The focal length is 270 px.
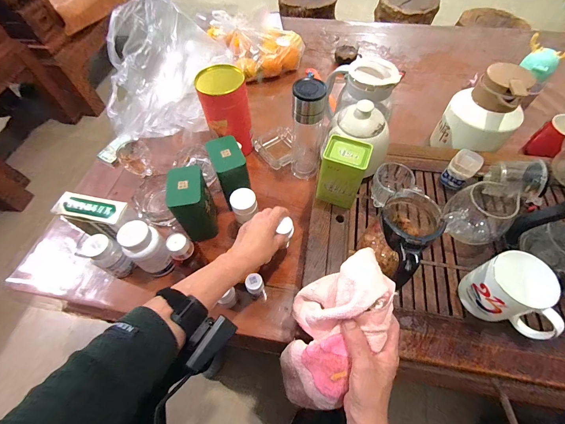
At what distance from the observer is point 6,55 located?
1.100m

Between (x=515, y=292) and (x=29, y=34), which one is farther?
(x=29, y=34)

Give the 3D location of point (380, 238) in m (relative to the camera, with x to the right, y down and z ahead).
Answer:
(0.159, 0.043, 0.442)

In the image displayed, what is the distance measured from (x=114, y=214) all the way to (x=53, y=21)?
4.487 feet

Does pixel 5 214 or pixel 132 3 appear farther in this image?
pixel 5 214

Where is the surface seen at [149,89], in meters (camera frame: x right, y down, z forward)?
(-0.326, -0.301, 0.670)

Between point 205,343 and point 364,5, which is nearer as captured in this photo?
point 205,343

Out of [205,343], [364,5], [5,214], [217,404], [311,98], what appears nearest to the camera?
[205,343]

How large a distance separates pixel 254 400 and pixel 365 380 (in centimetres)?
67.4

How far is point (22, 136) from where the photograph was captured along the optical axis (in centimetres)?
138.5

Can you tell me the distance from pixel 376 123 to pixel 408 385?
30.04 inches

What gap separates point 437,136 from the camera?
2.169 ft

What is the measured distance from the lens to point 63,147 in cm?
140.3

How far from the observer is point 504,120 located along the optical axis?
0.559 m

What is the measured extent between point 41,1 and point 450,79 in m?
1.682

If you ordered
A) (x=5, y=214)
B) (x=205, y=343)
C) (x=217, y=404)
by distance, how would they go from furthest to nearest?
(x=5, y=214), (x=217, y=404), (x=205, y=343)

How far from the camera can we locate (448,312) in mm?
437

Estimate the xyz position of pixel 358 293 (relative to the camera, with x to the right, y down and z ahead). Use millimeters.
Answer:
(88, 94, 315)

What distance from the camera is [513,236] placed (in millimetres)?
453

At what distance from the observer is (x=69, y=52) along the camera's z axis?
1319 mm

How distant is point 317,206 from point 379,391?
1.062 feet

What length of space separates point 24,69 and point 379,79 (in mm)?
1514

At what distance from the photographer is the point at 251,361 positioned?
33.62 inches
